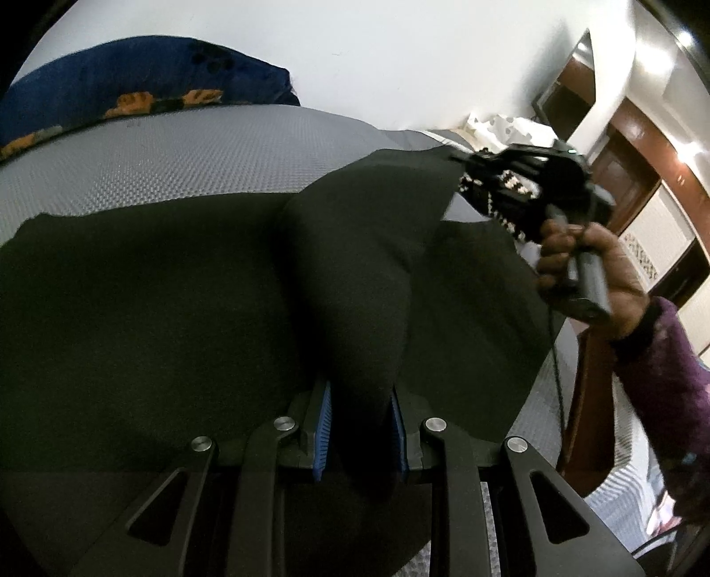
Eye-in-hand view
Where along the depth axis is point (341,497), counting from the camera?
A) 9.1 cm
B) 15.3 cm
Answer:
A
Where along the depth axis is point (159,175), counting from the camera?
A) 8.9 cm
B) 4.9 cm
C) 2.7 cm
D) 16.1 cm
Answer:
D
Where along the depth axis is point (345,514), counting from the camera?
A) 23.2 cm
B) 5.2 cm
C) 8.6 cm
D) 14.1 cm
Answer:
C
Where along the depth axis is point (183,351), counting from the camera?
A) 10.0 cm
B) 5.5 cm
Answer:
A
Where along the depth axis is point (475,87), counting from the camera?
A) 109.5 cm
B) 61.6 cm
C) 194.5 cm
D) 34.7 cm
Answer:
B
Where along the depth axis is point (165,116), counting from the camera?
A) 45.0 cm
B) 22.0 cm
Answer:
B
